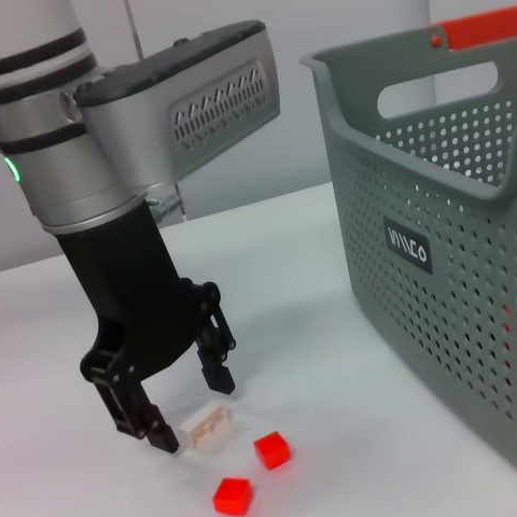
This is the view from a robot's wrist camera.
Q1. What would a ruler say the small white block @ x=211, y=417 is, lengthwise? No need to be exact.
A1. 4 centimetres

Q2. Compute the depth of the small white block @ x=211, y=417 in camera coordinates. No need to be exact.
A2. 42 centimetres

Q3. Hey, how wide's the small white block @ x=211, y=417? No need to be exact.
A3. 2 centimetres

Q4. Set the gripper width for the red block @ x=274, y=451: how wide is it? No need to be exact.
A4. 2 centimetres

